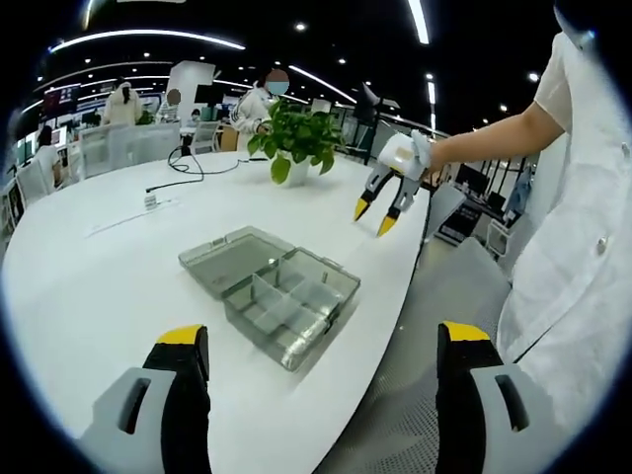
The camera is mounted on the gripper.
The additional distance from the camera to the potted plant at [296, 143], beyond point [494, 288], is 18.4 inches.
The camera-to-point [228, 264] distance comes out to 11.5 inches.
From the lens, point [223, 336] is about 8.4 inches away.
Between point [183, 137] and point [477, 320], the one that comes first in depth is point [477, 320].
